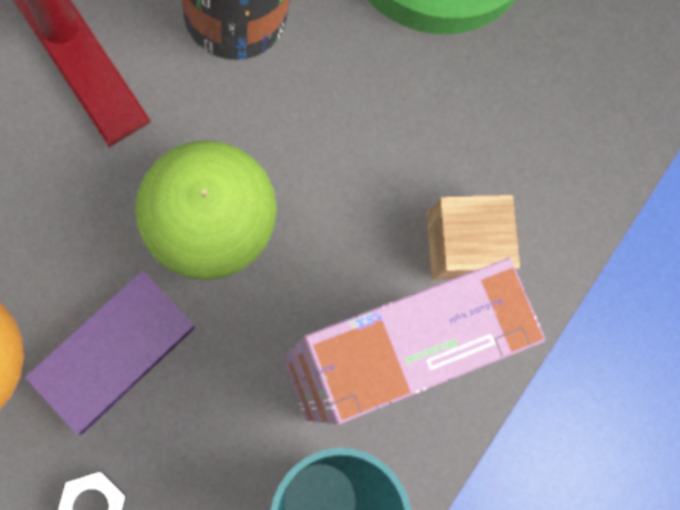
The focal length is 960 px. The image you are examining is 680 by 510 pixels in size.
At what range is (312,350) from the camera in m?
0.401

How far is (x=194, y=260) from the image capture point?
517 millimetres

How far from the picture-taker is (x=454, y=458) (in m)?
0.575

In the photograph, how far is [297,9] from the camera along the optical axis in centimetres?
60.9

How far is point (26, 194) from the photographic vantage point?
0.571 m

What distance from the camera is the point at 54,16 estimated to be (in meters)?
0.536
